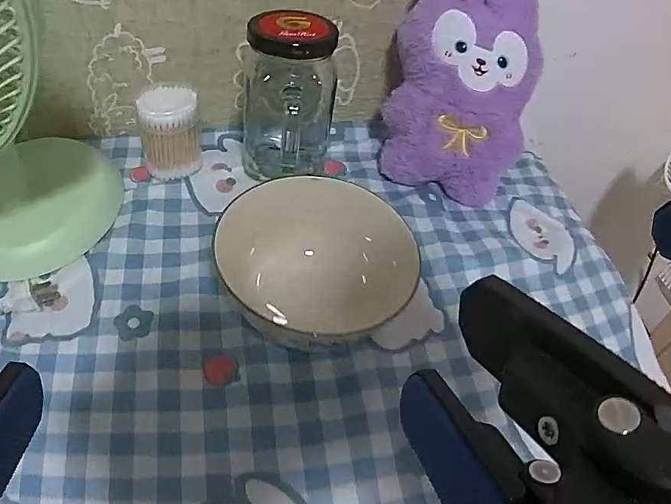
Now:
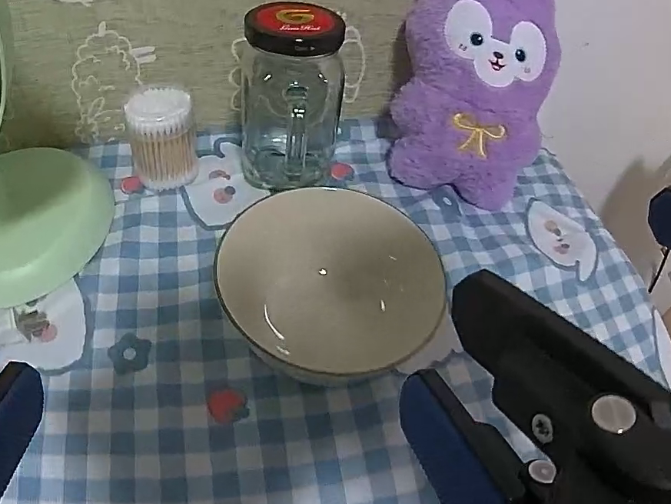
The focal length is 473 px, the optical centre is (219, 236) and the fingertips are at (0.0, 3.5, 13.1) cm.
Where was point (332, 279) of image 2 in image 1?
[319, 258]
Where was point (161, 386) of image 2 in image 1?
[161, 351]
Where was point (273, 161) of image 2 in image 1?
[270, 155]
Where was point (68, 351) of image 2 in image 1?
[77, 319]
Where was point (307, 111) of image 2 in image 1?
[302, 110]
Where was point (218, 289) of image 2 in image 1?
[216, 267]
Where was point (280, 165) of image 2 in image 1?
[276, 159]
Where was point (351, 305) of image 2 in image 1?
[335, 279]
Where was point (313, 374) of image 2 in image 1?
[296, 335]
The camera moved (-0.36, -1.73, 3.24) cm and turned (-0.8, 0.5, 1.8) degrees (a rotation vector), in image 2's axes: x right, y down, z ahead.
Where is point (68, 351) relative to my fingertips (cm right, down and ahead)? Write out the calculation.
Same point in image 1: (77, 319)
Lens distortion: too large to triangulate
Depth by eye: about 29.4 cm
Right of the camera: about -9.9 cm
Down from the camera: about 7.5 cm
From the fingertips = (right, down, depth) - fingertips = (-9.9, 7.5, 29.4) - (0.0, 3.5, 13.1) = (-9.9, 4.0, 16.3) cm
Would the fingertips close on that exact spot? no
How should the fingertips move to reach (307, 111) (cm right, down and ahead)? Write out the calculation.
Same point in image 1: (302, 110)
Lens distortion: small
Without the rotation = (302, 110) rotated by (0.8, -0.5, -1.8) degrees = (294, 101)
Disparity in x = 294 - 307 = -13 px
Pixels from centre = 294 - 219 = 75 px
Depth = (focal length * move right - pixels from centre * move ahead) / disparity = (473 * (-0.36) - 75 * 3.24) / (-13) = (-170.28 - 243) / (-13) = -413.28 / (-13) = 31.8 cm
Right of the camera: about 6.2 cm
Down from the camera: about -8.7 cm
From the fingertips = (right, down, depth) - fingertips = (6.2, -8.7, 31.8) - (0.0, 3.5, 13.1) = (6.2, -12.2, 18.7) cm
Would the fingertips close on that exact spot? no
